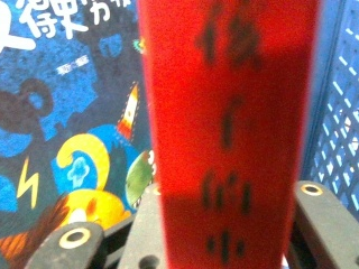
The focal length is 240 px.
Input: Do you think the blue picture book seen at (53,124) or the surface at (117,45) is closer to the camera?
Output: the blue picture book seen at (53,124)
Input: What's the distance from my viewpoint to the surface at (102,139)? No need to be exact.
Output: Roughly 15 centimeters.
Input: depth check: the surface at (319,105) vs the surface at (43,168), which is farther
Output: The surface at (319,105) is more distant.
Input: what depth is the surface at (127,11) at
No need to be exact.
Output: Maybe 17 centimeters.
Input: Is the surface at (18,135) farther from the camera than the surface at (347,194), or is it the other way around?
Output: The surface at (347,194) is further.
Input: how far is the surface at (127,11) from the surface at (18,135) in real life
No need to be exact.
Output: Somewhere around 11 centimeters.
